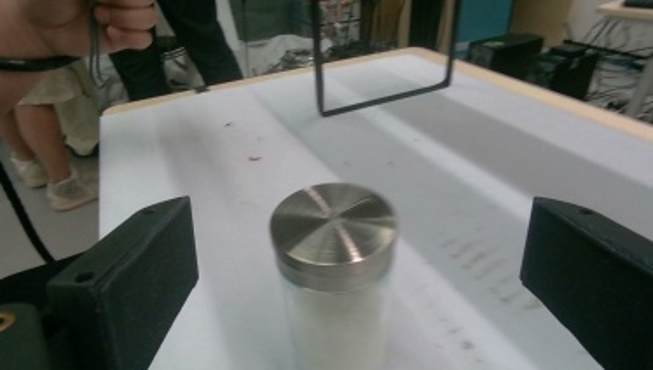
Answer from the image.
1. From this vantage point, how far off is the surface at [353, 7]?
321.2 cm.
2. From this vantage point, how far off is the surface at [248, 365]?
17.1 cm.
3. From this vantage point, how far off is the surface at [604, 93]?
219.6 cm.
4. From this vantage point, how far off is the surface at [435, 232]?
24.3 cm.
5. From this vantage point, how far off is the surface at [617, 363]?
7.3 cm.
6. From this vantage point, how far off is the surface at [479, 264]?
22.0 cm.
